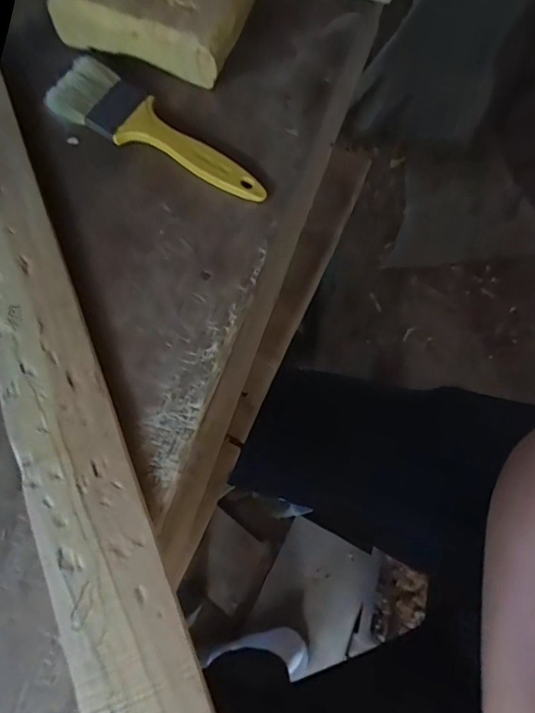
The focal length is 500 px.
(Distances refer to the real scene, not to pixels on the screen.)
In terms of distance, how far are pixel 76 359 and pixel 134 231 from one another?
3.96 inches

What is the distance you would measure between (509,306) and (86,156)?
3.163 ft

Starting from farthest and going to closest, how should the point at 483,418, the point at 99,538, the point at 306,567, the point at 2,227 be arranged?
the point at 306,567
the point at 483,418
the point at 2,227
the point at 99,538

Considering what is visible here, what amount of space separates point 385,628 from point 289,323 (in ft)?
2.419

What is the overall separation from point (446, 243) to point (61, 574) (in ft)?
3.474

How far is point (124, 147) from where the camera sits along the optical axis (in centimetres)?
36.5

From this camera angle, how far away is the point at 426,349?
107.7 cm

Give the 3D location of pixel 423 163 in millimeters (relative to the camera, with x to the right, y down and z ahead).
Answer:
(340, -421, 1095)

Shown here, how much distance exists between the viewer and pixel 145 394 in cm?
31.2

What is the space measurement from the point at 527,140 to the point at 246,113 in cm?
101.3

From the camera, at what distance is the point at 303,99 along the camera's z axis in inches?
14.94

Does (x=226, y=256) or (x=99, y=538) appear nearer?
(x=99, y=538)

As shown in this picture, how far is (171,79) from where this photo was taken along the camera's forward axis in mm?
375

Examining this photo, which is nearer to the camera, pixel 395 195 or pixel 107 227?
pixel 107 227

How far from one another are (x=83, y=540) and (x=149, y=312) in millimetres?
142

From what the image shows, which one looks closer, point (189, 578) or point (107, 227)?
point (107, 227)

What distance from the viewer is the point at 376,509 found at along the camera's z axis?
52.9 centimetres

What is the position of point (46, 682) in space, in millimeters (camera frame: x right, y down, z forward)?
(-119, 175, 269)

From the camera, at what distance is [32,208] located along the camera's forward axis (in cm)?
34.6

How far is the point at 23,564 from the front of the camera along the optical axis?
0.287 metres

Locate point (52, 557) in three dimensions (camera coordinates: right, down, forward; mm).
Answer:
(-119, 112, 279)

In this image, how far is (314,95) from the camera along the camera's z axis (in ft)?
1.281

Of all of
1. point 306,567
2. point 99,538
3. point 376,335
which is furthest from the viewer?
point 376,335
